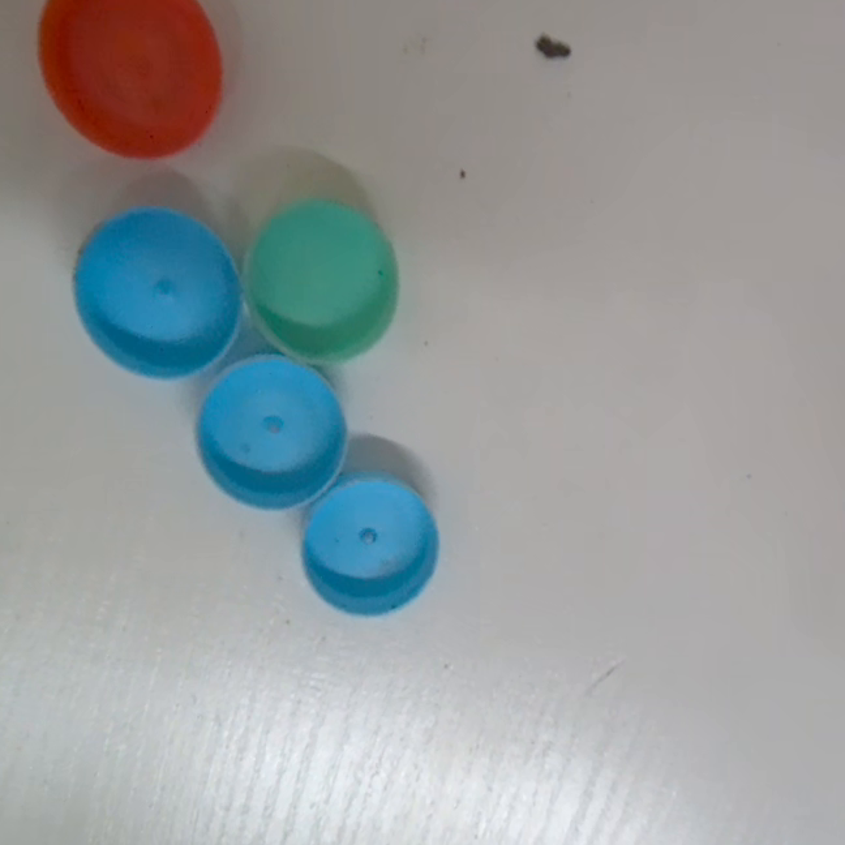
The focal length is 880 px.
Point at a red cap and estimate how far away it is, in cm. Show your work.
Position in the image: (125, 41)
Endpoints: (52, 97), (207, 20)
Span in pixels = sqrt((207 - 52)**2 + (97 - 20)**2) = 173 px
Real span ~ 2.6 cm
Depth = focal length * real span / span in pixels = 880 * 2.6 / 173 = 13.2 cm
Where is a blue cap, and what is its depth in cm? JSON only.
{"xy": [161, 290], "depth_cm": 14.9}
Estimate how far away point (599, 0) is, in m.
0.157
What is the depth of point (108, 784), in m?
0.174
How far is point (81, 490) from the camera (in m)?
0.158
